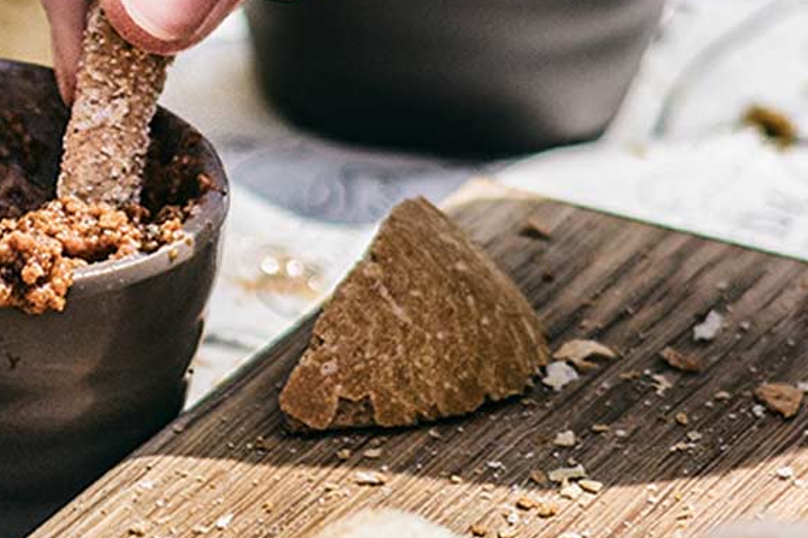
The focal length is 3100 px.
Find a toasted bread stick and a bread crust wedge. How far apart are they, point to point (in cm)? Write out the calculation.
Toasted bread stick: at (109, 118), depth: about 47.0 cm
Bread crust wedge: at (416, 332), depth: about 48.2 cm
Difference across the image: about 5.8 cm
Depth difference = 48.2 - 47.0 = 1.2 cm
Straight-line distance = sqrt(difference across the image^2 + depth difference^2) = sqrt(5.8^2 + 1.2^2) = 5.9 cm
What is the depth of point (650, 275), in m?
0.532
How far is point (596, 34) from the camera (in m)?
0.633
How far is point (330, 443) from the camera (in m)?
0.475
